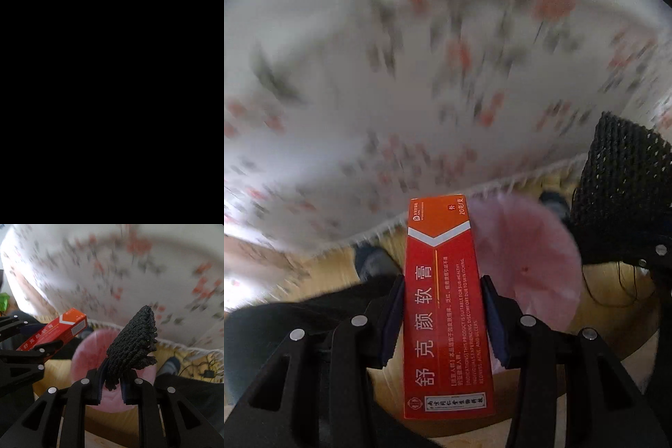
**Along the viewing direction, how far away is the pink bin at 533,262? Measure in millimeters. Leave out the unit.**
421

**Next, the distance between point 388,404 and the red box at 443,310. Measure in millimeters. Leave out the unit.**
687

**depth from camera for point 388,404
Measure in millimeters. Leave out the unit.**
477

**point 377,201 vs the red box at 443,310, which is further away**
point 377,201

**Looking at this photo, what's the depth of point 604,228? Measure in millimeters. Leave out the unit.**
105

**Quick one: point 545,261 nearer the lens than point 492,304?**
nope

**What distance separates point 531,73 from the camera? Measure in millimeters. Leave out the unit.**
118

